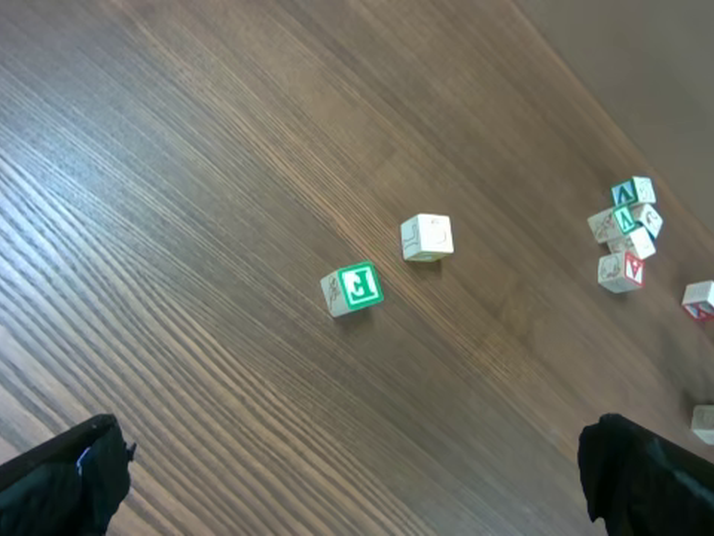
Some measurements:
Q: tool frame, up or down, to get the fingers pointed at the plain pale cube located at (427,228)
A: down
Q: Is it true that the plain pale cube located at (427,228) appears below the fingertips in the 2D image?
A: no
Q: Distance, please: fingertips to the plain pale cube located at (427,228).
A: 29.0 centimetres
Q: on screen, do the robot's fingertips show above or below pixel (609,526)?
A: above
